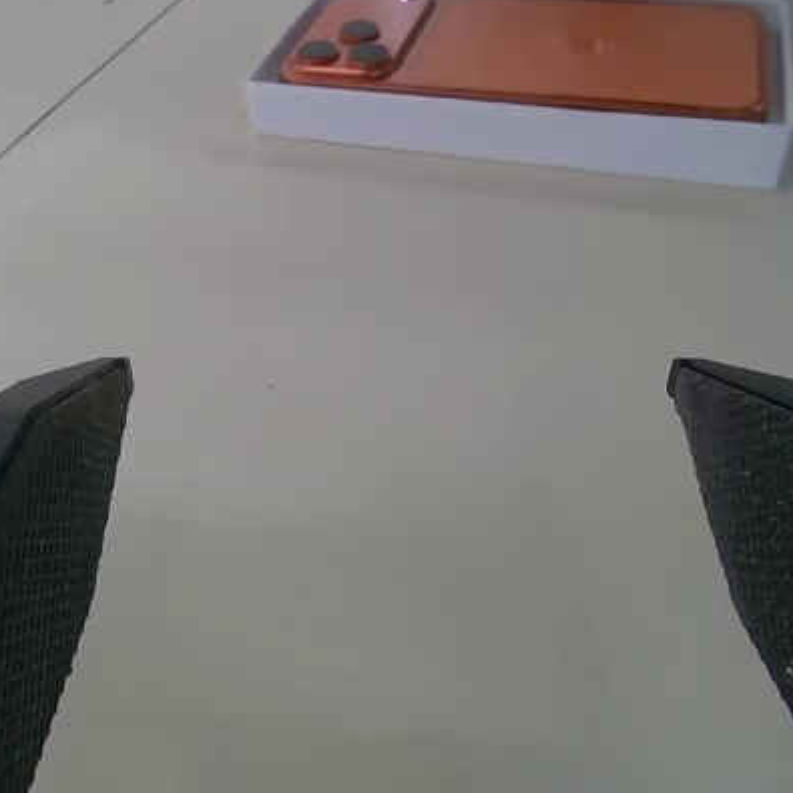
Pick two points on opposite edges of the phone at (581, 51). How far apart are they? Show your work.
True size ≈ 15.8 cm
Edge pixels: (306, 33), (764, 64)
Size in the image = √((764 - 306)² + (64 - 33)²) = 459 px
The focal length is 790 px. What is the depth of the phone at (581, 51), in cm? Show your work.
Depth = focal length × true size / size in the image = 790 × 15.8 / 459 = 27.2 cm
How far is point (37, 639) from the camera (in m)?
0.071
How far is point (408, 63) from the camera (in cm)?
27.7
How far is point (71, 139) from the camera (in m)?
0.307
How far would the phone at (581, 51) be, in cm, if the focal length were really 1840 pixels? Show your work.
Depth = focal length × true size / size in the image = 1840 × 15.8 / 459 = 63.3 cm
